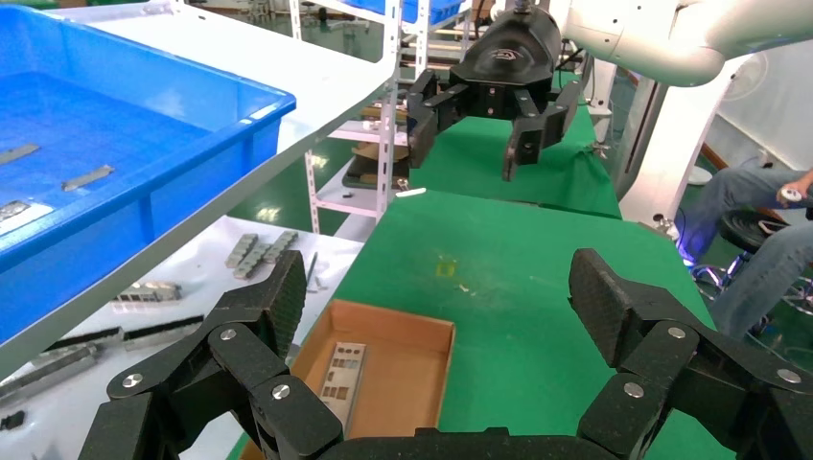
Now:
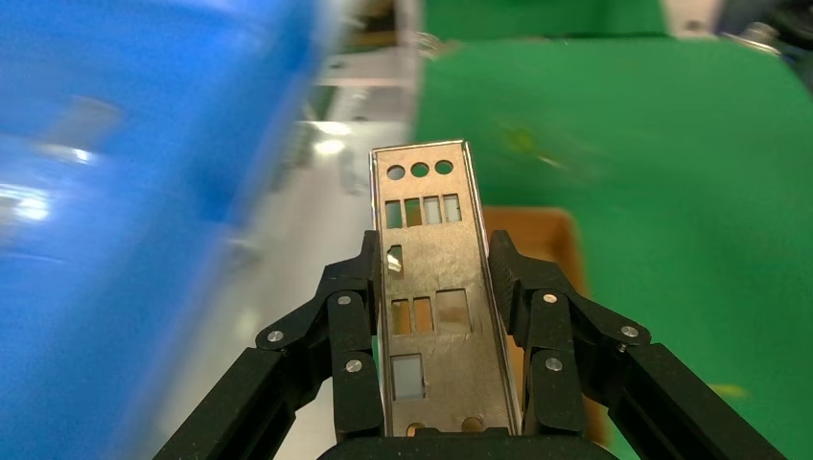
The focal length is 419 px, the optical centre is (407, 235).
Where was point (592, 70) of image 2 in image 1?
[523, 228]
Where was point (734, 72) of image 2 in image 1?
[636, 249]
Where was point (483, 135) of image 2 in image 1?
[418, 260]
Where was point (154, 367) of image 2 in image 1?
[70, 294]
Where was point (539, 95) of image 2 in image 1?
[474, 239]
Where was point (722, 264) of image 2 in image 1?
[580, 394]
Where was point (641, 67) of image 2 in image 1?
[563, 233]
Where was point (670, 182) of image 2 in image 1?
[558, 322]
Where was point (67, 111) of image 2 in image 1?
[93, 168]
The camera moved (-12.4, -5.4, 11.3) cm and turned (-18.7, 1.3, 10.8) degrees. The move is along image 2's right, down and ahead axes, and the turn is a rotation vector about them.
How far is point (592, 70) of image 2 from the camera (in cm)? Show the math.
Match in image 1: (523, 228)
Lens distortion: small
Corrected for the turn = (523, 228) rotated by (18.7, -1.3, -10.8) degrees = (503, 64)
Shift in x = 503 - 592 = -89 px
Pixels from centre = 503 - 407 = 96 px
Depth = (focal length * move right - pixels from centre * move ahead) / shift = (419 * (-12.4) - 96 * 11.3) / (-89) = (-5195.6 - 1084.8) / (-89) = -6280.4 / (-89) = 70.6 cm
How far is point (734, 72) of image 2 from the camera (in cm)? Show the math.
Match in image 1: (636, 249)
Lens distortion: small
Corrected for the turn = (636, 249) rotated by (18.7, -1.3, -10.8) degrees = (622, 64)
Shift in x = 622 - 734 = -112 px
Pixels from centre = 622 - 407 = 215 px
Depth = (focal length * move right - pixels from centre * move ahead) / shift = (419 * (-12.4) - 215 * 11.3) / (-112) = (-5195.6 - 2429.5) / (-112) = -7625.1 / (-112) = 68.1 cm
